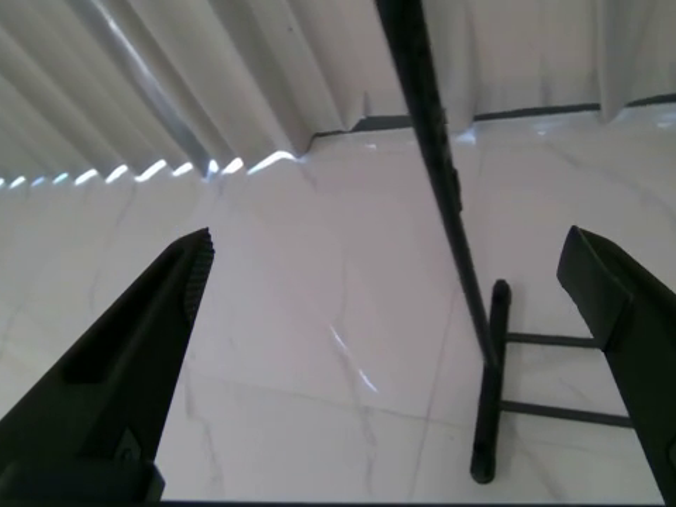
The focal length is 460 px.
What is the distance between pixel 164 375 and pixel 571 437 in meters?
0.784

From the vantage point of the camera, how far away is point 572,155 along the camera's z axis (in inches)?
44.93

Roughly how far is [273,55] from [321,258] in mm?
649

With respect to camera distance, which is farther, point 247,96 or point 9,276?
point 9,276

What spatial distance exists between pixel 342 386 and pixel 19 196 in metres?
2.024

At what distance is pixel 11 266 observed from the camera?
1.802 m

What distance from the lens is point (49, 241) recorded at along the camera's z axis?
1811 millimetres

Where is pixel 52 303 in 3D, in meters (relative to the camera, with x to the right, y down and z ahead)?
(-0.957, 0.169, 1.547)

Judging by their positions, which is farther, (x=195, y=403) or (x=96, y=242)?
(x=96, y=242)

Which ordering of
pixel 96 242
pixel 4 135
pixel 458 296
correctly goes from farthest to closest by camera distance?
pixel 4 135
pixel 96 242
pixel 458 296

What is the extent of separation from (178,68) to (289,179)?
1.557 feet

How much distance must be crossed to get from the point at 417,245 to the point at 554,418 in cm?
50.7

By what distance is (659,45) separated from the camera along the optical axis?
1.057m

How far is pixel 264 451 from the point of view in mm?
931

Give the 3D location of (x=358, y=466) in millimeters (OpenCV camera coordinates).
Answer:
(39, 398, 844)

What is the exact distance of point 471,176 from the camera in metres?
1.222

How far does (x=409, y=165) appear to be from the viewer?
1339 millimetres

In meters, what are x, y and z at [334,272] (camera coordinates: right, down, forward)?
(-0.007, 0.050, 1.177)

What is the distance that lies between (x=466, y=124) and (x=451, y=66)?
17.3 cm

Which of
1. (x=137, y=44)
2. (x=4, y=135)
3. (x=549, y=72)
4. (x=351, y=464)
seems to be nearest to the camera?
(x=351, y=464)

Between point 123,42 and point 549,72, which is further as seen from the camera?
point 123,42

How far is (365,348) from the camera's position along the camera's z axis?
3.283 feet

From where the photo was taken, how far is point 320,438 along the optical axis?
2.970 ft
